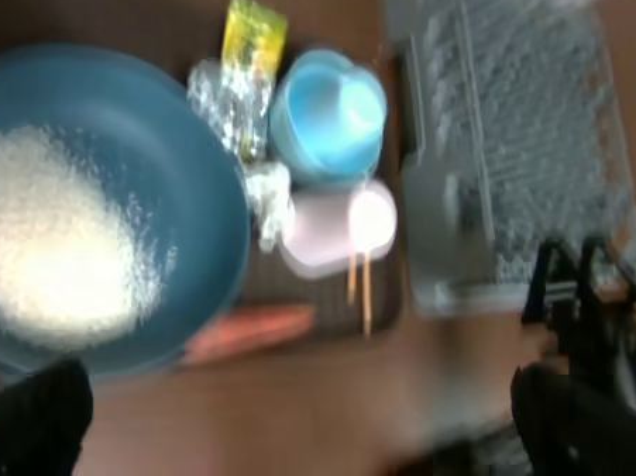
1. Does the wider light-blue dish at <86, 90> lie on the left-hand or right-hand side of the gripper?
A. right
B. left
B. left
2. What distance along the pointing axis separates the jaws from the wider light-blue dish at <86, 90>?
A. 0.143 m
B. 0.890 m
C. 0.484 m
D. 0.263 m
D. 0.263 m
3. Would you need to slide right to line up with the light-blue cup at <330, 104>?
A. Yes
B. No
A. Yes
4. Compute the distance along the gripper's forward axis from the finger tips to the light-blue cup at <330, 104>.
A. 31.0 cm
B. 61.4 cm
A. 31.0 cm
